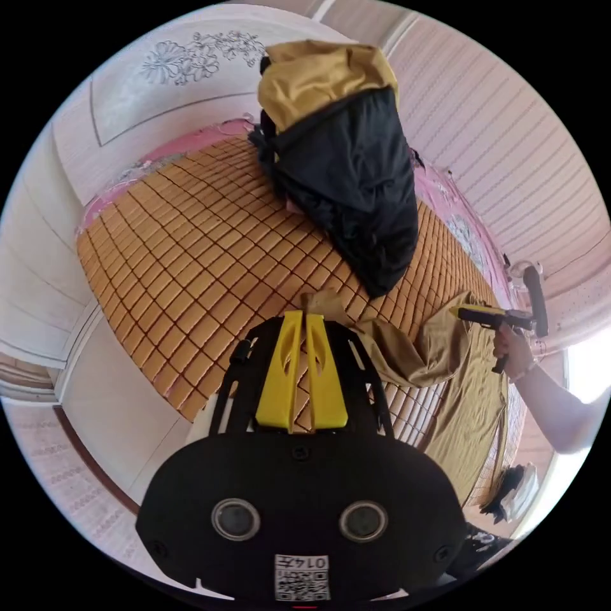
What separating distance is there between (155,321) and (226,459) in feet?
0.760

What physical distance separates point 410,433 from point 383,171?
1.372 feet

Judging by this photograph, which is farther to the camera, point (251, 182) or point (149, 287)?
point (251, 182)

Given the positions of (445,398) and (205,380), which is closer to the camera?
(205,380)

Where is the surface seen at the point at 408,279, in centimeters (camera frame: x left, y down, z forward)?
(-20.8, -6.5, 33.9)

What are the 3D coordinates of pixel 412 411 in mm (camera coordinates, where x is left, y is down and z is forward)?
(-182, 176, 254)

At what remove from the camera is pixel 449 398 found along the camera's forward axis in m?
0.284

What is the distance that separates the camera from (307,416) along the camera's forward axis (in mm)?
211

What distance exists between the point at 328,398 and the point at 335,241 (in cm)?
28.1

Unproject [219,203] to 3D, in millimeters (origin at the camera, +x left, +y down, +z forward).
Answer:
(159, -189, 261)

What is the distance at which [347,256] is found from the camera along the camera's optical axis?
0.291 metres

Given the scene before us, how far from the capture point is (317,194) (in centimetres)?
18.0

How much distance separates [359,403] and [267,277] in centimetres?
21.8

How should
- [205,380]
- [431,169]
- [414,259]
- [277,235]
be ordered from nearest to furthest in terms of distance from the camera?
[205,380], [277,235], [414,259], [431,169]

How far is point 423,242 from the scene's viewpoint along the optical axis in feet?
1.337

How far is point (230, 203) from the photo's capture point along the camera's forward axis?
0.879 feet

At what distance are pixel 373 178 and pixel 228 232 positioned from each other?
228 mm

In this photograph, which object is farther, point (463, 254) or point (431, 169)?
point (431, 169)

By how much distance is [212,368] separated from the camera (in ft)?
0.637

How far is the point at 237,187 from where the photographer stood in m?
0.281

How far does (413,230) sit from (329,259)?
0.187 metres

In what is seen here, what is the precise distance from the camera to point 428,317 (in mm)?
326

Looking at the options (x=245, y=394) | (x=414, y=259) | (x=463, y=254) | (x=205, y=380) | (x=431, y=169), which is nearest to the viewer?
(x=245, y=394)
